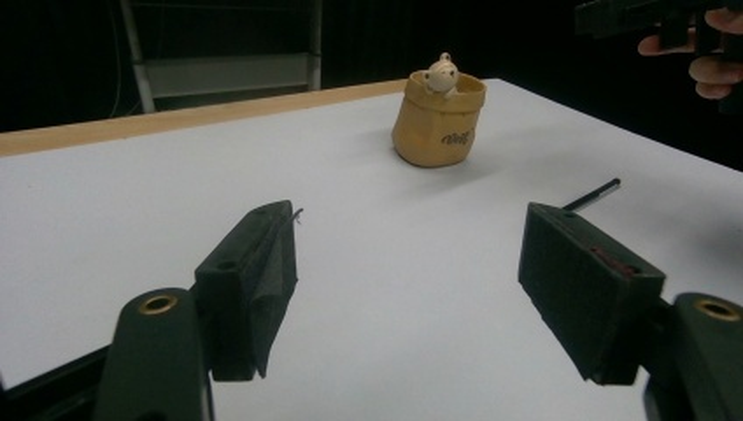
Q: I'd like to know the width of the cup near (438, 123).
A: 7.5 centimetres
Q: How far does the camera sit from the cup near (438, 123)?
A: 35.6 centimetres
